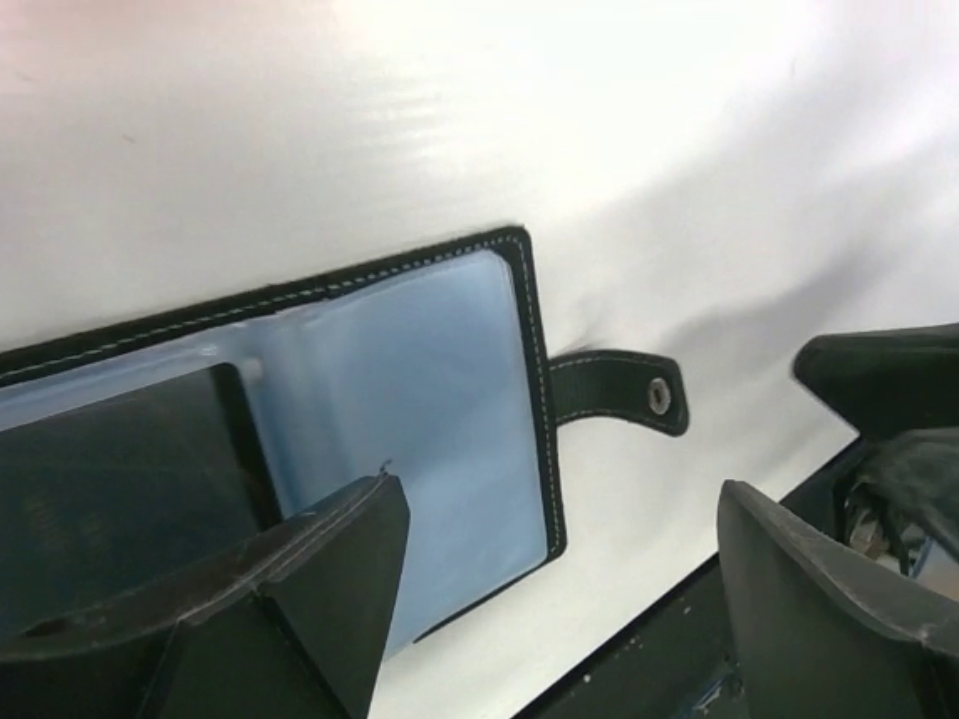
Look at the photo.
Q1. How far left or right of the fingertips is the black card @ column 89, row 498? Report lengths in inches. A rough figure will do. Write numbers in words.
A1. Left by three inches.

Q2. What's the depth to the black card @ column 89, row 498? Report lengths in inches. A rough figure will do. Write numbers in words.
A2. Five inches.

